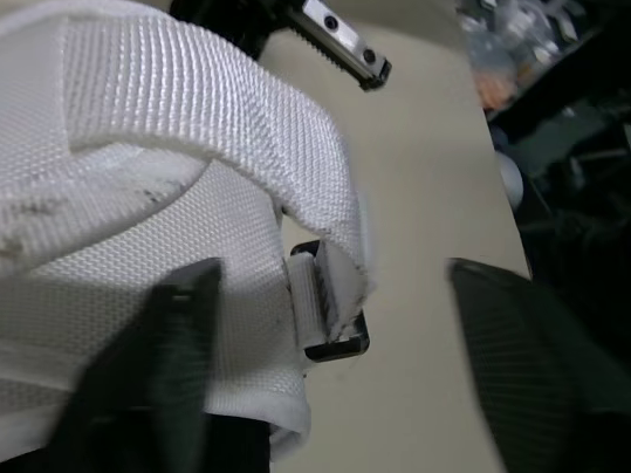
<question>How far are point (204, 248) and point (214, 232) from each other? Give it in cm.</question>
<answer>0.6 cm</answer>
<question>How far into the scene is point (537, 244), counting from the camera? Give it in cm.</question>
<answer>37.7 cm</answer>
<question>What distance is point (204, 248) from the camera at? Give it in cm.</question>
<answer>10.9 cm</answer>
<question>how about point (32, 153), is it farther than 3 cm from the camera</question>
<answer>yes</answer>
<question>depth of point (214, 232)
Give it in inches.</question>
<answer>4.5 in</answer>
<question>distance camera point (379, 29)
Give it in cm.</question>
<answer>27.4 cm</answer>
